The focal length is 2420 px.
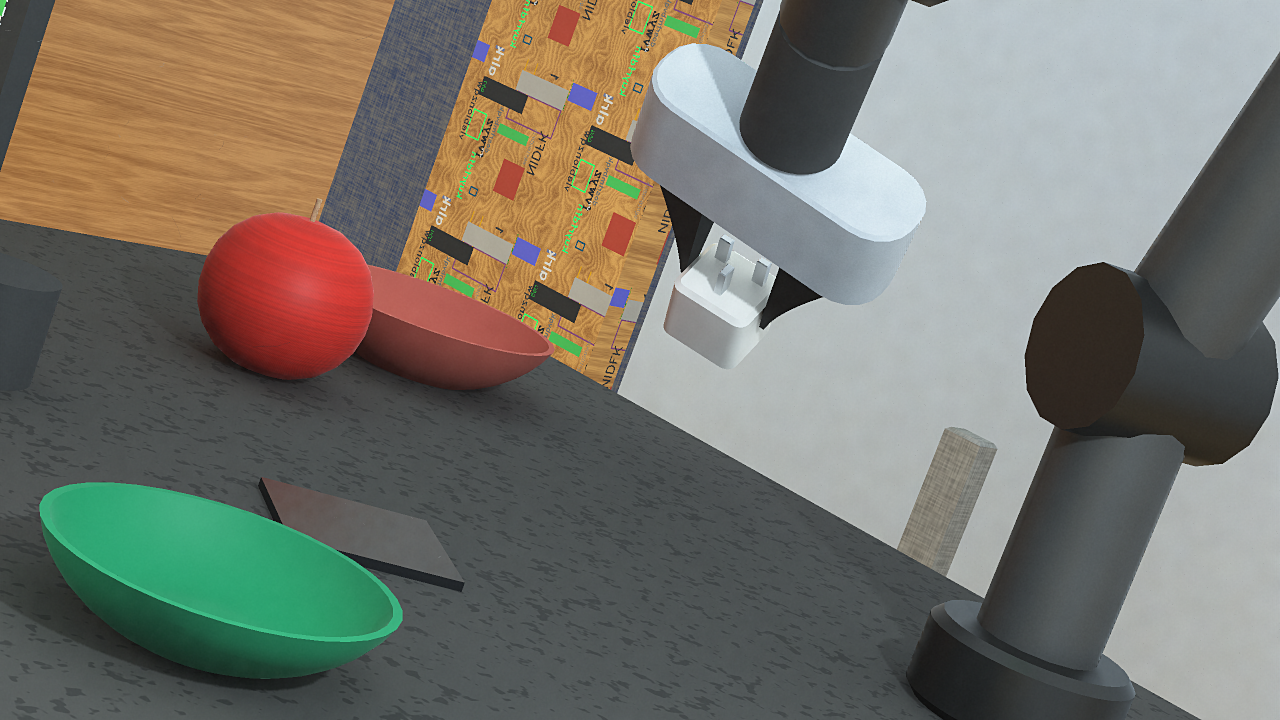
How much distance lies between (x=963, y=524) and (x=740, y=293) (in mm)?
1406

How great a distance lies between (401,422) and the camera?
3.522 feet

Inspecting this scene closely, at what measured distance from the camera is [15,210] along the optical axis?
53.22 inches

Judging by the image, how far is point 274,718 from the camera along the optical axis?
2.224ft

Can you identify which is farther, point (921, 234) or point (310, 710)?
point (921, 234)

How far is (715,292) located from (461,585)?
352 millimetres

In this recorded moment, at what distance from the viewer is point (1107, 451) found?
2.981 ft

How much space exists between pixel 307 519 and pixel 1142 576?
341.0 centimetres

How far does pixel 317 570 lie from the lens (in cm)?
75.6

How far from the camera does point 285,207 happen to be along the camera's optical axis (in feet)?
4.880

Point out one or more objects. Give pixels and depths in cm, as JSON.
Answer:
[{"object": "plug", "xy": [720, 304], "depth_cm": 117.3}]

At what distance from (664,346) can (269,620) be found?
4595 millimetres

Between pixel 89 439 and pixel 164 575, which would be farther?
pixel 89 439

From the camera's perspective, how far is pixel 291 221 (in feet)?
3.444

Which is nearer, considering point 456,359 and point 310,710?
point 310,710

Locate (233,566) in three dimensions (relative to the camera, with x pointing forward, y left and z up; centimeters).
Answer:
(75.6, 12.7, -6.5)

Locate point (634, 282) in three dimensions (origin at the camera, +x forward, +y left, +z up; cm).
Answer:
(257.7, 0.6, 8.3)

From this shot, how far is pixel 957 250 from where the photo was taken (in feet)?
15.218
